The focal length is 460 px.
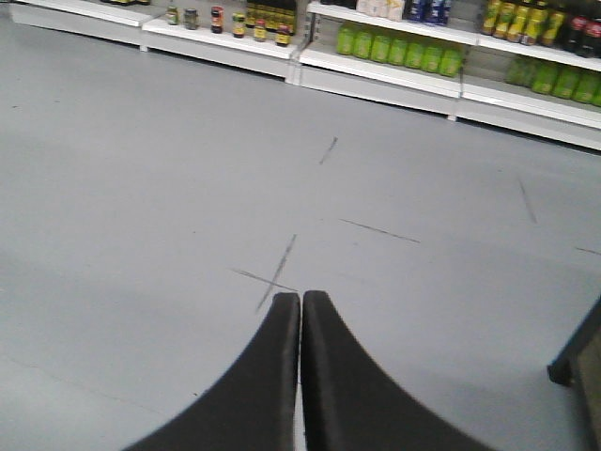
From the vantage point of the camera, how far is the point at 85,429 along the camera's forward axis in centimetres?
98.0

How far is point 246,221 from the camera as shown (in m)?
1.62

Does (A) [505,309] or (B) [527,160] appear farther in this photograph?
(B) [527,160]

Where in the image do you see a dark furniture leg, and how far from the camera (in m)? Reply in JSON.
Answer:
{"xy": [575, 352], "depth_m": 1.175}

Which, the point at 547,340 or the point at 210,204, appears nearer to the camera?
the point at 547,340

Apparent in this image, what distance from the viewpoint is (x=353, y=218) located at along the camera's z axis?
1721mm

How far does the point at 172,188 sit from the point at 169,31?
1447mm

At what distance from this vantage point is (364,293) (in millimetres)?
1411

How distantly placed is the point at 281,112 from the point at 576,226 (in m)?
1.43

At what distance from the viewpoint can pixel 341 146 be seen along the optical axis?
2.18 m

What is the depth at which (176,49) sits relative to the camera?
279.8 centimetres

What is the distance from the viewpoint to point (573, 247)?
176.0 centimetres

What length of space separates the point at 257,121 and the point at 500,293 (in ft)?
4.42

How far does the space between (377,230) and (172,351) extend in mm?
841

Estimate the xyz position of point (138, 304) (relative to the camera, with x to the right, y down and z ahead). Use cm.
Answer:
(-43.2, 25.3, 126.0)

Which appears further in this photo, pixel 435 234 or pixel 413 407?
pixel 435 234

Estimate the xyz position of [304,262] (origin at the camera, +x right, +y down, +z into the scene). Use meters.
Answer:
(0.019, 0.165, 1.487)

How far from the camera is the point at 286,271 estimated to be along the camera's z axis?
144.4 cm
